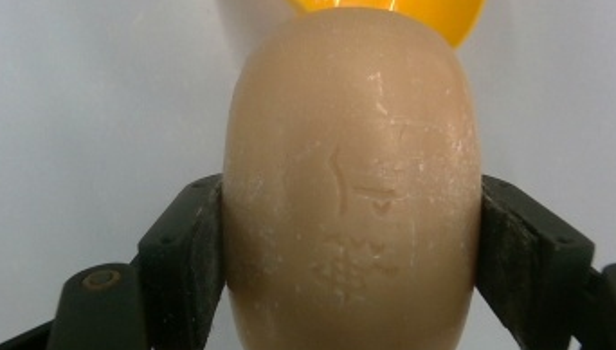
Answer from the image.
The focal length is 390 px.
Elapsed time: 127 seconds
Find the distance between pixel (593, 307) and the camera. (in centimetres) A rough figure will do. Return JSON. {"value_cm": 7}
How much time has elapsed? 127 seconds
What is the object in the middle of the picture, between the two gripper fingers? It is a tan, rounded object with engraved marks that looks like a bar of soap.
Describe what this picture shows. A robot gripper with dark fingers holds a tan, rounded object with engraved markings above a pale surface, with part of a yellow-orange object behind it.
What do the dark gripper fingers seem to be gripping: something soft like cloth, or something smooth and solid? Something smooth and solid
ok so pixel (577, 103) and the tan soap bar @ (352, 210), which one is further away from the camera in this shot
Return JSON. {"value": "pixel (577, 103)"}
